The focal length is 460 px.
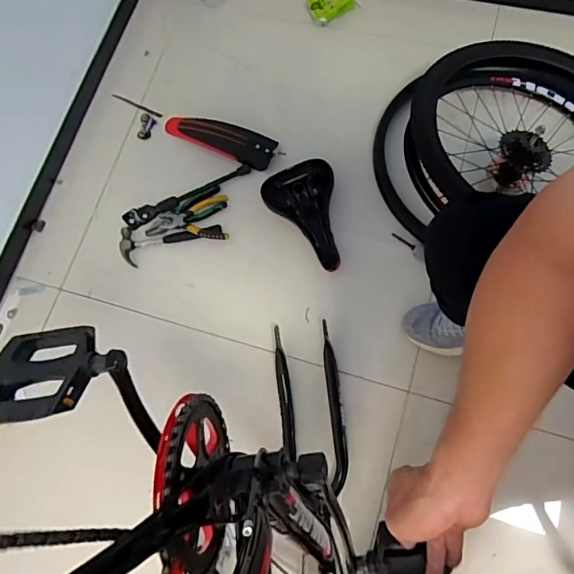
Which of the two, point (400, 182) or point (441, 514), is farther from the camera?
point (400, 182)

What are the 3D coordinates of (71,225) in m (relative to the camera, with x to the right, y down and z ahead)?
(-0.485, -0.145, 1.112)

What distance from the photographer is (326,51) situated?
1.099 m

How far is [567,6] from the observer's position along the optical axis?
0.896 meters

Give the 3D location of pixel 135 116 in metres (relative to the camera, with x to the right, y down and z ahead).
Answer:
(-0.355, -0.408, 1.116)

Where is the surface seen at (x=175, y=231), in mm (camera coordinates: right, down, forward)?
(-237, -125, 1037)

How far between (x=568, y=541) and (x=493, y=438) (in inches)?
25.42

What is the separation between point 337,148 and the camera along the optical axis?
1000 mm

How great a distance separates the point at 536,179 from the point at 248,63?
0.743 m

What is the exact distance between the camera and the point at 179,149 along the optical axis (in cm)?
112.6

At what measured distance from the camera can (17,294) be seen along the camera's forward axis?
109.9 cm

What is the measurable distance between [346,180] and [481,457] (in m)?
0.707

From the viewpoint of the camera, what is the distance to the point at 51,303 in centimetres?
106.8

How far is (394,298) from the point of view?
0.935 meters

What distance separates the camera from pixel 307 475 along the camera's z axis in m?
0.466

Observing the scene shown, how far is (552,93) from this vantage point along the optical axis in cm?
92.3

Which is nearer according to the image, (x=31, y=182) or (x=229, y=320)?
(x=229, y=320)

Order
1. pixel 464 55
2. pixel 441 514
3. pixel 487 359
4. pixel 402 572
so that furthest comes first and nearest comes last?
1. pixel 464 55
2. pixel 402 572
3. pixel 441 514
4. pixel 487 359

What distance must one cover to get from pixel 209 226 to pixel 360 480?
60.1 cm

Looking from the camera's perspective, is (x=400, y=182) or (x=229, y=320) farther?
(x=229, y=320)

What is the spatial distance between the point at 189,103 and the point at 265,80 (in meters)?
0.199

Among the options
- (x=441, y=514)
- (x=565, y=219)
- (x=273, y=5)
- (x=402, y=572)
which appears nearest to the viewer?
(x=565, y=219)

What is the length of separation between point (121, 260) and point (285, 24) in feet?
2.236
